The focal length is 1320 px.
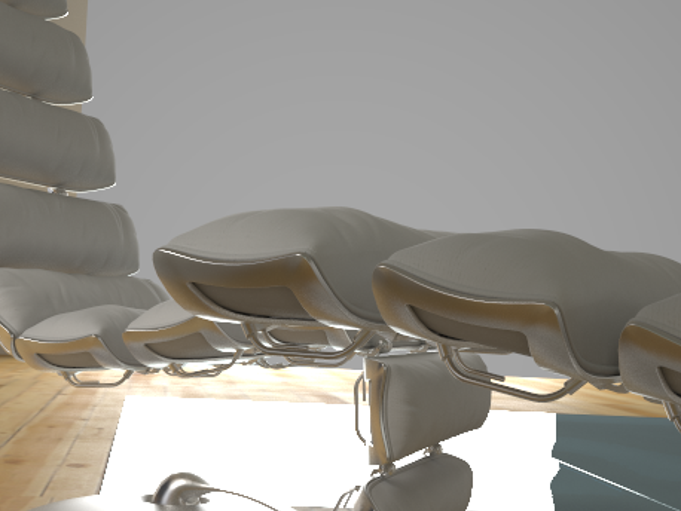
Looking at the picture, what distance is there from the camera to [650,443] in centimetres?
391

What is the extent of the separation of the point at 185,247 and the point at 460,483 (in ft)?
3.84

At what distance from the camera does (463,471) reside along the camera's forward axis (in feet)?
6.64

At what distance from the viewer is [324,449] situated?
10.9 ft

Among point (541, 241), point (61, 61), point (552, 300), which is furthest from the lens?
point (61, 61)

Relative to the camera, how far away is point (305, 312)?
2.96 ft

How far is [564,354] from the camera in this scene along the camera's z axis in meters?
0.78

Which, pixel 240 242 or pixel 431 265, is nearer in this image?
pixel 431 265

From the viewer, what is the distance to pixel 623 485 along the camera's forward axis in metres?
2.90

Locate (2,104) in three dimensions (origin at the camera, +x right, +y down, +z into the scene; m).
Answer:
(-0.49, -0.22, 1.91)

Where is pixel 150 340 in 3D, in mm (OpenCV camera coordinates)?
(-240, 108, 1666)

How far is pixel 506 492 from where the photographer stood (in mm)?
2682

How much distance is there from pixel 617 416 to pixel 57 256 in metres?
3.32

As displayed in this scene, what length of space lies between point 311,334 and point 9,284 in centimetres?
43

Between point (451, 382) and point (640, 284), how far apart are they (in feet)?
2.69

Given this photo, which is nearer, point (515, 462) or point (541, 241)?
point (541, 241)

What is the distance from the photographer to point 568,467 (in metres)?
3.19

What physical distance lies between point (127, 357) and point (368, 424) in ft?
7.84

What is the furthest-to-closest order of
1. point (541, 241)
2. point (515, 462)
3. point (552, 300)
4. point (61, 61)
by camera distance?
point (515, 462) → point (61, 61) → point (541, 241) → point (552, 300)

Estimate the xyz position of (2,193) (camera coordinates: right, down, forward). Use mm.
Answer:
(-474, -86, 1846)

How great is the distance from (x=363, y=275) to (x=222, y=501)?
113 cm

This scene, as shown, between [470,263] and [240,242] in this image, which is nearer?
[470,263]

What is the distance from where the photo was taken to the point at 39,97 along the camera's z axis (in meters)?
2.22
